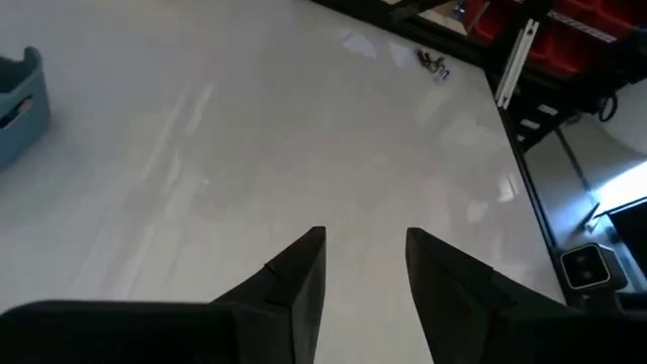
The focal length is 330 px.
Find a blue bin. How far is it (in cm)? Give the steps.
Position in the image: (23, 91)
Opposite edges: (25, 51), (25, 150)
Span in pixels = 150 - 51 = 99 px
True span ≈ 7.8 cm
Depth = focal length * true span / span in pixels = 330 * 7.8 / 99 = 26.0 cm
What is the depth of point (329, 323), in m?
0.273
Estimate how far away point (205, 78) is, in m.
0.381
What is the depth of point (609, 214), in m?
1.994
